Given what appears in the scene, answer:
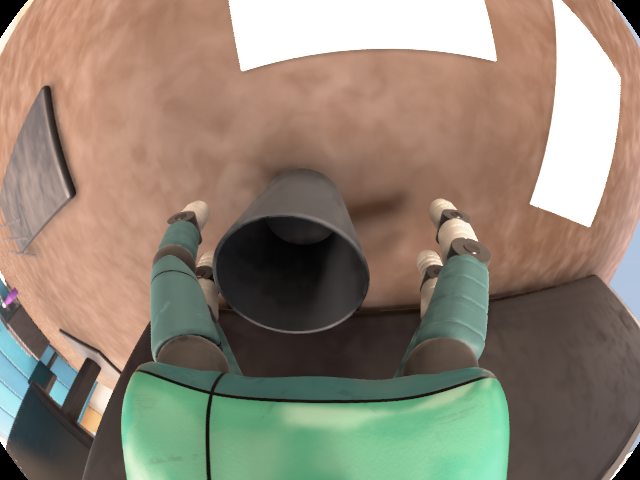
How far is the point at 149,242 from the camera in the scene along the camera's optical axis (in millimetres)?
205

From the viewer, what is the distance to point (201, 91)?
13.4 cm

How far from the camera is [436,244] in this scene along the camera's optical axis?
20.5 cm

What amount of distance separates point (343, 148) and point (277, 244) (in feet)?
0.301

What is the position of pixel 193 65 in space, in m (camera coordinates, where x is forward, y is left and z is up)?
(0.121, 0.099, 0.136)

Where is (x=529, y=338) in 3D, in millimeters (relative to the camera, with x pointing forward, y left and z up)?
(166, -242, -114)

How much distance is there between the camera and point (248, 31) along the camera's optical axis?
0.109 meters

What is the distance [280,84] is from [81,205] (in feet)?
0.963

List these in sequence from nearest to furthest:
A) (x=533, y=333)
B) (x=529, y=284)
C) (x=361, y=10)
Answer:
(x=361, y=10) < (x=533, y=333) < (x=529, y=284)

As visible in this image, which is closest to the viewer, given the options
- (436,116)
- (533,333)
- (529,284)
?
(436,116)

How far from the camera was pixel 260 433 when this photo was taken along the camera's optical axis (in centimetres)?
2.2

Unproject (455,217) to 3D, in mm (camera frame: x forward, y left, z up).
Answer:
(98, -67, 11)

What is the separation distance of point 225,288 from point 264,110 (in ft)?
0.413

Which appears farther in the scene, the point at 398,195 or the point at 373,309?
the point at 373,309

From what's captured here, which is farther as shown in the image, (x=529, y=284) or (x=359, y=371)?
(x=529, y=284)

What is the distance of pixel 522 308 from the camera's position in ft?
0.675

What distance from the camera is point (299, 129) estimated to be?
0.504ft

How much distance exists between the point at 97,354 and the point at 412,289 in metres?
0.875

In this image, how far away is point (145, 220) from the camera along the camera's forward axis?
191mm

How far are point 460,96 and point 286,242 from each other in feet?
0.631

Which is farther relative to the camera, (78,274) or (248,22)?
(78,274)

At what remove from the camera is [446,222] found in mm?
98

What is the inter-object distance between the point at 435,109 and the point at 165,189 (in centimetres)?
24.2
